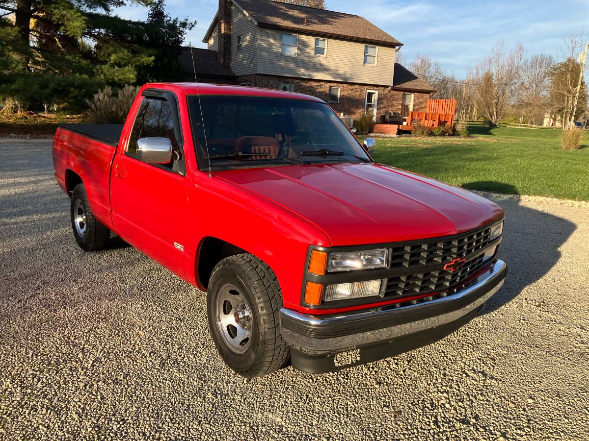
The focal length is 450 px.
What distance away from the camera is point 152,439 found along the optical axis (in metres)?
2.38

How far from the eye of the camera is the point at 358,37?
99.1 feet

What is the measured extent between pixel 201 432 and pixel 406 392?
1307 mm

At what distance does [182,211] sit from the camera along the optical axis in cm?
327

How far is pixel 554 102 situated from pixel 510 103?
1289 cm

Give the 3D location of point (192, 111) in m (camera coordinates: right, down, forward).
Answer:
(-0.79, -0.84, 3.49)

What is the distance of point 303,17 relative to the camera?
2978 centimetres

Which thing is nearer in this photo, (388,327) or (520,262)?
(388,327)

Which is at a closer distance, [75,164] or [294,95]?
[294,95]

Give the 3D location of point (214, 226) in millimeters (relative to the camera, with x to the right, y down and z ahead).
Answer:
(-527, 37, 2957)

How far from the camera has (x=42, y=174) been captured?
402 inches

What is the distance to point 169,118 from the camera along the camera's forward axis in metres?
3.71

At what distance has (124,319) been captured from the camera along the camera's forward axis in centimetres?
367

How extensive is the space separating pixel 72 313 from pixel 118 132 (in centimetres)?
236

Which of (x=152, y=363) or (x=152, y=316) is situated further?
(x=152, y=316)

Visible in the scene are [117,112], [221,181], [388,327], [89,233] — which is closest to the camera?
[388,327]

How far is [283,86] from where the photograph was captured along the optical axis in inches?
1147

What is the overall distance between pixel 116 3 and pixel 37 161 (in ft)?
38.5

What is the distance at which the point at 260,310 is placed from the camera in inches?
102

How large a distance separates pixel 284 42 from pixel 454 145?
14.0 metres

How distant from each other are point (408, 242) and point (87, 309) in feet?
9.16

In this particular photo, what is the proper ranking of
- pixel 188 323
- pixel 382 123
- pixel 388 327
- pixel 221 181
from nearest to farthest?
1. pixel 388 327
2. pixel 221 181
3. pixel 188 323
4. pixel 382 123

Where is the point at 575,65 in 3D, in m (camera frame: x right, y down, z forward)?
(27.00, -14.95, 43.34)
